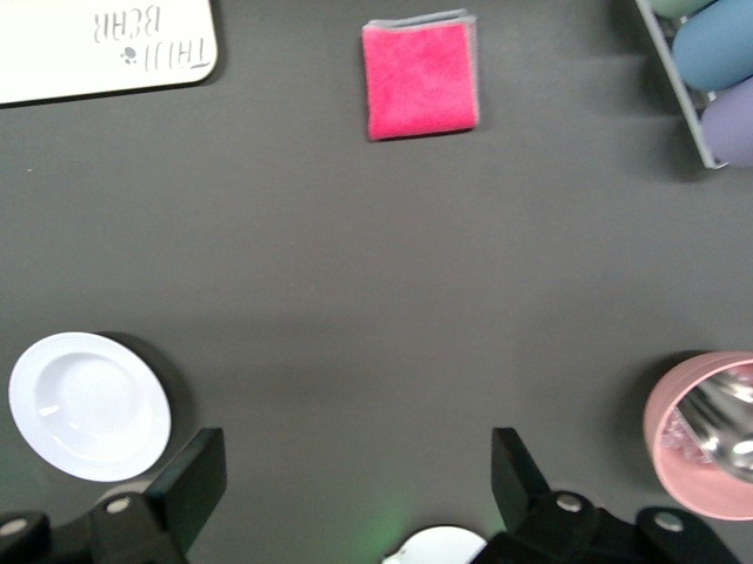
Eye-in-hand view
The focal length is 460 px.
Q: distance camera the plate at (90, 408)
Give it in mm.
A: The plate at (90, 408) sits about 626mm away.
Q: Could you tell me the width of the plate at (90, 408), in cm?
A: Probably around 22.2cm.
